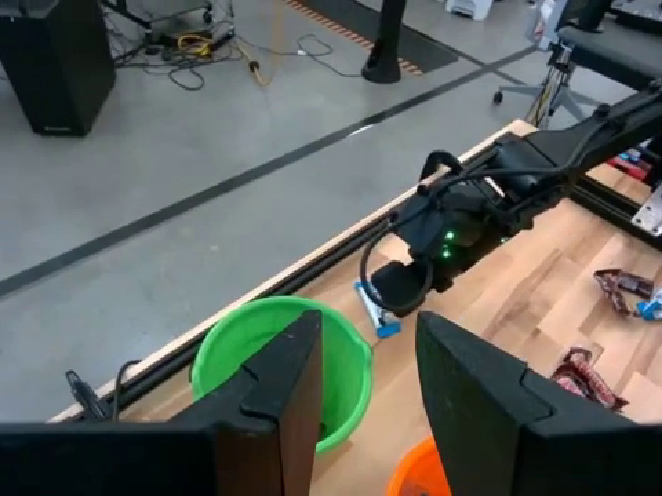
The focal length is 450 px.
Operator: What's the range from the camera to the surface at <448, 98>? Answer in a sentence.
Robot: It's about 282.0 centimetres away.
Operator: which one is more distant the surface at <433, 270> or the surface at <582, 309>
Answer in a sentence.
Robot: The surface at <582, 309> is more distant.
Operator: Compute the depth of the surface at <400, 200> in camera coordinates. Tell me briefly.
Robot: Around 79.7 centimetres.
